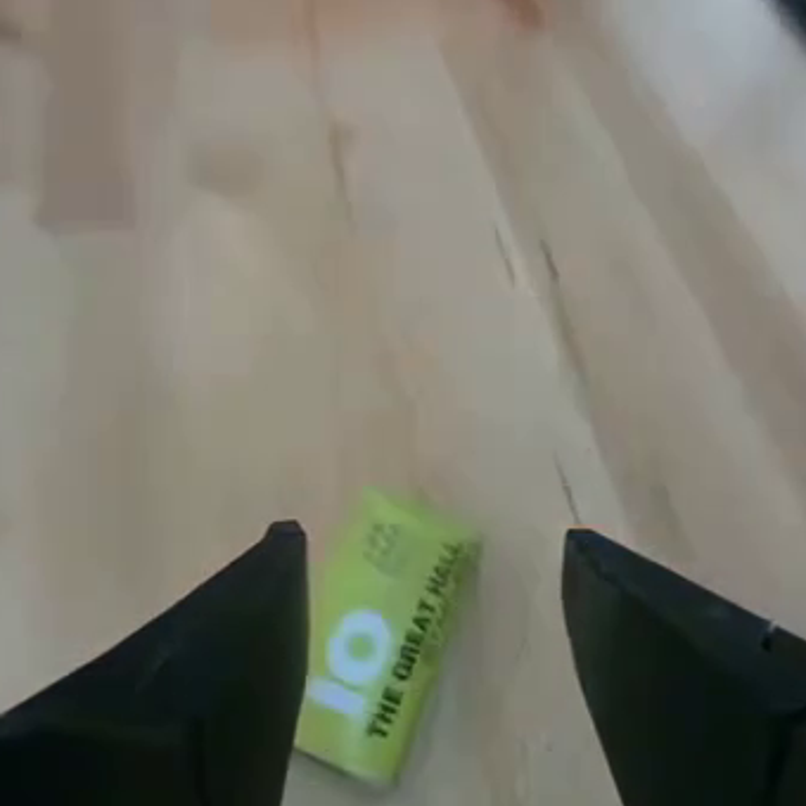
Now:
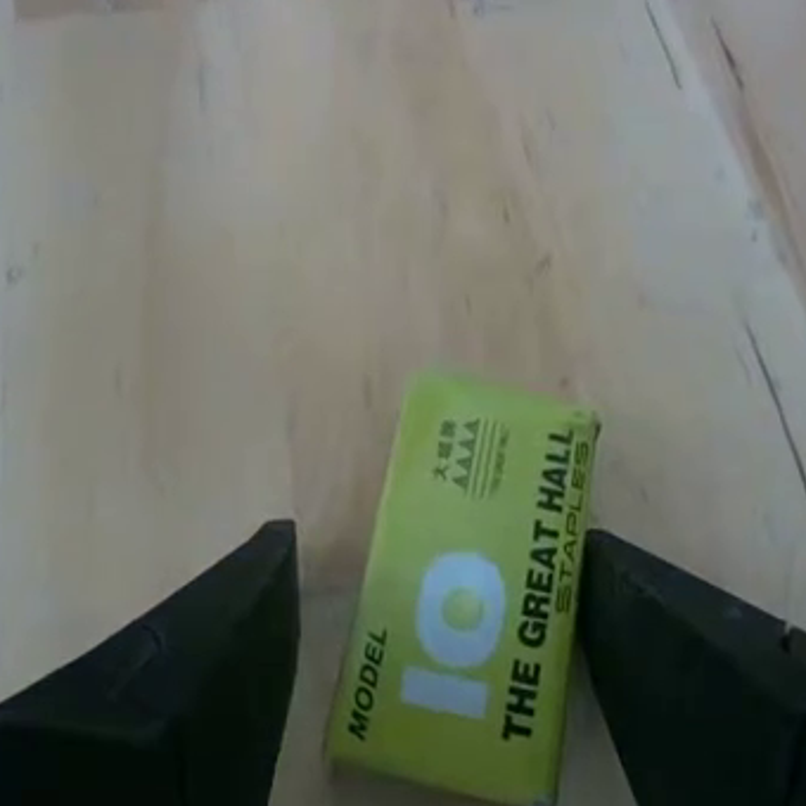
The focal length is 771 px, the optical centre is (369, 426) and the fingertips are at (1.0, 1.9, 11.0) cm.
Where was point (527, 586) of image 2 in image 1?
[405, 640]
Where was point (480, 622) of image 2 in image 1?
[370, 657]
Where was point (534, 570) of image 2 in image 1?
[413, 630]
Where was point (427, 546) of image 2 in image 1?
[347, 602]
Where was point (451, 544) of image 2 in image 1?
[362, 603]
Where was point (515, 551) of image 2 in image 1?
[403, 615]
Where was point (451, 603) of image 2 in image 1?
[353, 642]
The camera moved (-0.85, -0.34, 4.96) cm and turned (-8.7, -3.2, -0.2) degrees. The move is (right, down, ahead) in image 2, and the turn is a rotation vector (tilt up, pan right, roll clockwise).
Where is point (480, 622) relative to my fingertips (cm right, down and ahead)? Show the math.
Same point in image 1: (370, 657)
Lens distortion: small
Corrected for the turn = (370, 657) rotated by (8.7, 3.2, 0.2) degrees = (412, 534)
Parallax in y = 534 - 622 = -88 px
Pixels from centre = 534 - 426 = 108 px
Depth = (focal length · move down - pixels from centre · move ahead) / parallax = (771 · (-0.34) - 108 · 4.96) / (-88) = (-262.14 - 535.68) / (-88) = -797.82 / (-88) = 9.1 cm
Right of the camera = (x - centre x) · depth / focal length = (480 - 369) · 9.1 / 771 = 1.3 cm
Down from the camera = (y - centre y) · depth / focal length = (622 - 426) · 9.1 / 771 = 2.3 cm
Offset = (right, down, depth) - fingertips = (1.3, 2.3, 9.1) - (1.0, 1.9, 11.0) = (0.3, 0.4, -1.9) cm
If I closed now, would that point be between the fingertips? yes
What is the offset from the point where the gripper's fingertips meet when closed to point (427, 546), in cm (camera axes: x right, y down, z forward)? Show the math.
Same point in image 1: (347, 602)
Lens distortion: small
Corrected for the turn = (347, 602) rotated by (8.7, 3.2, 0.2) degrees = (390, 482)
Parallax in y = 482 - 546 = -64 px
Pixels from centre = 482 - 426 = 56 px
Depth = (focal length · move down - pixels from centre · move ahead) / parallax = (771 · (-0.34) - 56 · 4.96) / (-64) = (-262.14 - 277.76) / (-64) = -539.9 / (-64) = 8.4 cm
Right of the camera = (x - centre x) · depth / focal length = (427 - 369) · 8.4 / 771 = 0.6 cm
Down from the camera = (y - centre y) · depth / focal length = (546 - 426) · 8.4 / 771 = 1.3 cm
Offset = (right, down, depth) - fingertips = (0.6, 1.3, 8.4) - (1.0, 1.9, 11.0) = (-0.4, -0.6, -2.6) cm
If I closed now, would that point be between the fingertips? maybe
